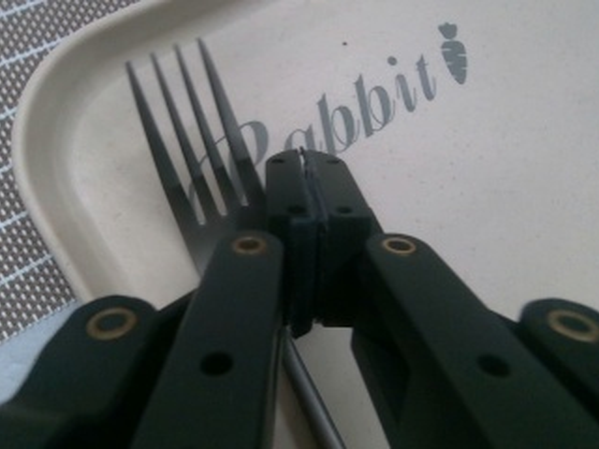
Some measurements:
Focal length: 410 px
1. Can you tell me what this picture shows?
A black robotic gripper is positioned over a metal fork lying on a cream tray printed with the word "Rabbit" and a small carrot, with a woven grey surface beneath.
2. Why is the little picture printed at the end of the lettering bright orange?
It isn't orange; the little printed carrot is grey.
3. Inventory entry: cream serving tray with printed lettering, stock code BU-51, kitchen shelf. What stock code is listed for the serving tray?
BU-51
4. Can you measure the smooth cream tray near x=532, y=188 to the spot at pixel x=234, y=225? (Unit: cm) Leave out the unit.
9.3
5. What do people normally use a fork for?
A fork is normally used for picking up and eating food.
